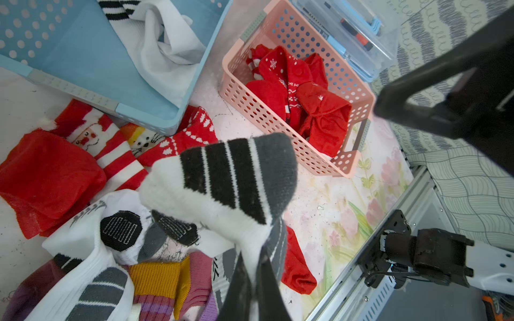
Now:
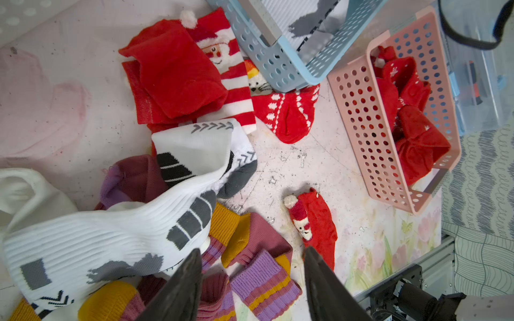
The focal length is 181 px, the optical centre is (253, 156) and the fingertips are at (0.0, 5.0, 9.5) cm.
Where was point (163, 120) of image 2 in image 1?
[52, 223]
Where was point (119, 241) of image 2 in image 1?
out of view
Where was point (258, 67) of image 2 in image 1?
[139, 125]
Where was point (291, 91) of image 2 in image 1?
[178, 131]
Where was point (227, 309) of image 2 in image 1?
out of view
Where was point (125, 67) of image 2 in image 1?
[1, 194]
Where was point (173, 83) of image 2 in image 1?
[49, 187]
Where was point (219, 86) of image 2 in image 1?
[86, 171]
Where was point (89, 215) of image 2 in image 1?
out of view
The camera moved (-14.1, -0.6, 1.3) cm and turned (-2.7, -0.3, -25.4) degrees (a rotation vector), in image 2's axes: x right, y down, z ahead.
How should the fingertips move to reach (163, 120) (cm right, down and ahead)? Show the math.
Match in image 1: (52, 223)
Lens distortion: small
Without the rotation = (52, 223) rotated by (2.7, 0.3, 25.4) degrees = (48, 123)
Shift in x = 48 - 163 = -115 px
Pixels from centre = 48 - 253 = -205 px
Depth = (focal length * move right - pixels from centre * move ahead) / shift = (181 * (-14.1) - (-205) * 1.3) / (-115) = (-2552.1 - (-266.5)) / (-115) = -2285.6 / (-115) = 19.9 cm
Right of the camera ~ -9.8 cm
Down from the camera ~ -3.7 cm
From the fingertips = (right, down, depth) - fingertips = (-9.8, -3.7, 19.9) - (0.0, 5.0, 9.5) = (-9.8, -8.7, 10.4) cm
Would closing now pinch that exact spot? no
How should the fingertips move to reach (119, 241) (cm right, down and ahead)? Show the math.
Match in image 1: out of view, so can't triangulate
Depth by eye ~ 16.3 cm
Right of the camera ~ -12.1 cm
Down from the camera ~ 7.2 cm
From the fingertips = (right, down, depth) - fingertips = (-12.1, 7.2, 16.3) - (0.0, 5.0, 9.5) = (-12.1, 2.2, 6.8) cm
Would closing now pinch that exact spot? no
